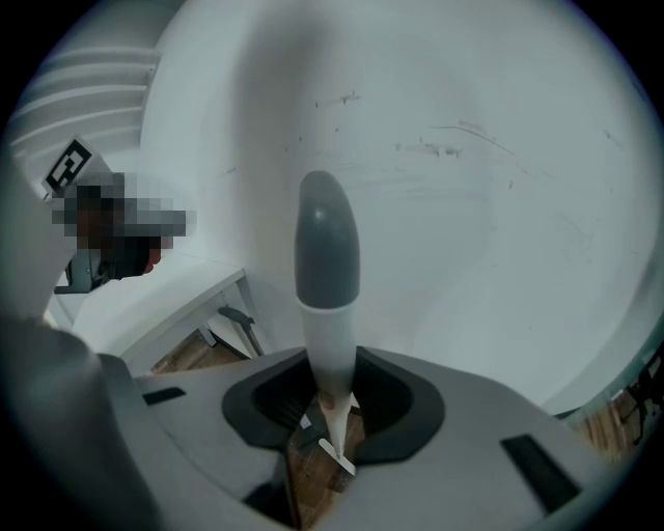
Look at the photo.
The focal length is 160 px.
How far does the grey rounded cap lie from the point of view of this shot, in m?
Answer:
0.055
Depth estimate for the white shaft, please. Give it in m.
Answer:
0.065
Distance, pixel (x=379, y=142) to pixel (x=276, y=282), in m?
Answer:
0.350
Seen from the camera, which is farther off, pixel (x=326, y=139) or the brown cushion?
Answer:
Not in frame
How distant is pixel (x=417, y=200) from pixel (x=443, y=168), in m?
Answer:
0.055
